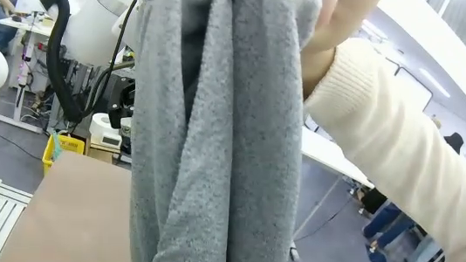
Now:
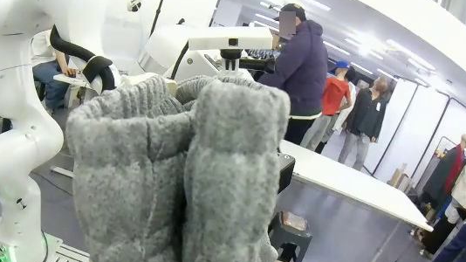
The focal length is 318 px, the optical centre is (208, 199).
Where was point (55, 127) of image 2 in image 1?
[0, 58]
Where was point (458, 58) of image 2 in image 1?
[413, 30]
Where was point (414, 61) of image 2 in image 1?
[366, 28]
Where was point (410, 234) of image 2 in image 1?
[349, 193]
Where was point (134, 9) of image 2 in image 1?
out of view
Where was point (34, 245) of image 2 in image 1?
out of view
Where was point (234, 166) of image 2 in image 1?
moved
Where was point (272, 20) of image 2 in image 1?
out of view
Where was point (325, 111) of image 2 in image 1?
hidden
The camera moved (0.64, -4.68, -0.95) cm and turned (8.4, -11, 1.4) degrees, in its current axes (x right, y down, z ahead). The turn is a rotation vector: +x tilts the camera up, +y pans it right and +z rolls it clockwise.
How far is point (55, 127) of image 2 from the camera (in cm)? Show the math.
Match in image 1: (0, 58)
Lens distortion: too large to triangulate
Depth ≈ 68.3 cm
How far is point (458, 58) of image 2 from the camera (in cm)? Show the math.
Match in image 1: (413, 30)
Lens distortion: too large to triangulate
Depth ≈ 289.0 cm
